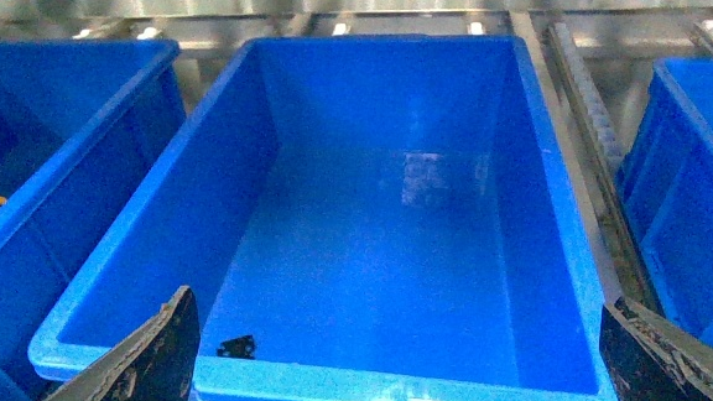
Robot self-check: advance 8cm in gripper direction; still short of the box at (332, 381)? Yes or no?
Answer:
Yes
Gripper-to-box at (332, 381) alignment offset, please.
Answer:
The end effector points straight at the box at (332, 381) after shifting 2.2cm to the left and 15.0cm down.
